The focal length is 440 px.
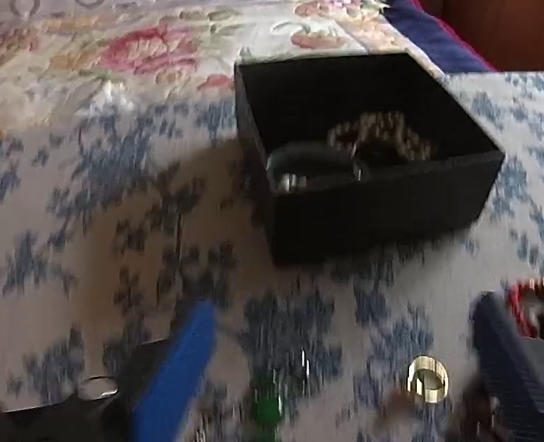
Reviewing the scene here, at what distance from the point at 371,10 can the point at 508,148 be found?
1.159m

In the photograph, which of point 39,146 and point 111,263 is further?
point 39,146

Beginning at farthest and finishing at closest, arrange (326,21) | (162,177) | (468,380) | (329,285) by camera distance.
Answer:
1. (326,21)
2. (162,177)
3. (329,285)
4. (468,380)

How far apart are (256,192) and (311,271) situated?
0.057m

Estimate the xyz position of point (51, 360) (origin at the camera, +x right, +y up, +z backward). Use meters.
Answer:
(-0.112, -0.070, -0.191)

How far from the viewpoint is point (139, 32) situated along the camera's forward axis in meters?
1.144

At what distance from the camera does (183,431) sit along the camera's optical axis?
0.170 m

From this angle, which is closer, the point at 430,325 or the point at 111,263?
the point at 430,325

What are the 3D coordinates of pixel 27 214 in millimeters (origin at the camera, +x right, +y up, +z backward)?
(-165, 1, -259)

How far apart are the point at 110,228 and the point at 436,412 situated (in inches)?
7.98

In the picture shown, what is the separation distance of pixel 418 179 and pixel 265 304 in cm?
9.7

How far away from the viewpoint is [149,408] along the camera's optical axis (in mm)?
76

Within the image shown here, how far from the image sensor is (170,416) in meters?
0.083

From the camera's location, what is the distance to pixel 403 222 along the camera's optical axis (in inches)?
8.77

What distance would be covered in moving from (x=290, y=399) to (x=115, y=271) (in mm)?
116

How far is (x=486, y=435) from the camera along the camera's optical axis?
15.9 cm

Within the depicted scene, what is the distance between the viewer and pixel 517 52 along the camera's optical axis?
55.35 inches

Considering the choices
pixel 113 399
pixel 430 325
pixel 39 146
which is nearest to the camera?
pixel 113 399

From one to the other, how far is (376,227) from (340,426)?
10.2cm

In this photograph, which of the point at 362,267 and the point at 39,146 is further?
the point at 39,146

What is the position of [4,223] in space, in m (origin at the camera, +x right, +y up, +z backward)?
(-0.181, -0.005, -0.253)

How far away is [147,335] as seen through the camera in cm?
20.2

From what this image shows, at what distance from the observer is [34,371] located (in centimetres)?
18.6
